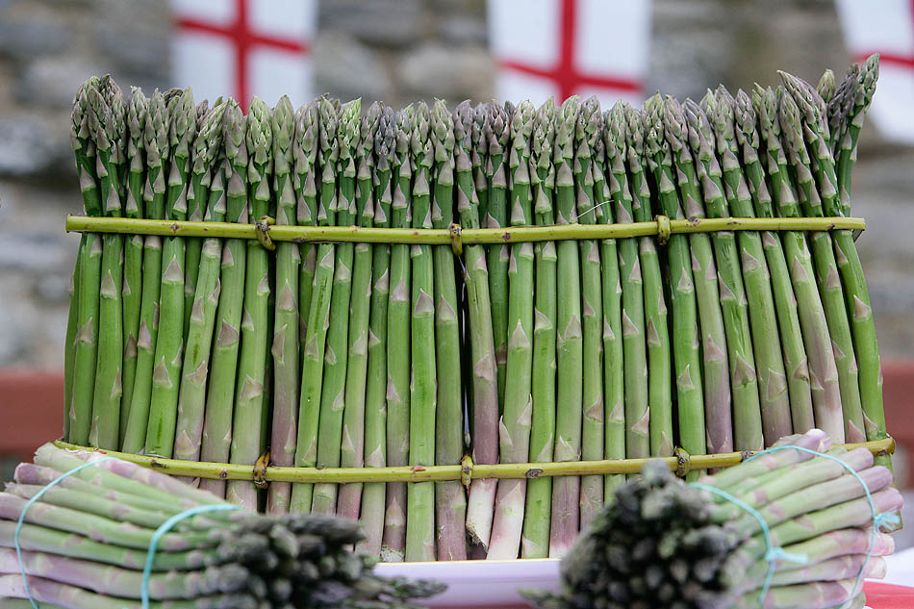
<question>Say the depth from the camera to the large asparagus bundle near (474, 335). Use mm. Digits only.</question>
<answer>562</answer>
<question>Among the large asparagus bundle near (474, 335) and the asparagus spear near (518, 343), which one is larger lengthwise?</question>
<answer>large asparagus bundle</answer>
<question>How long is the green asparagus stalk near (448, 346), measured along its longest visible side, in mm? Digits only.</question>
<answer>221</answer>
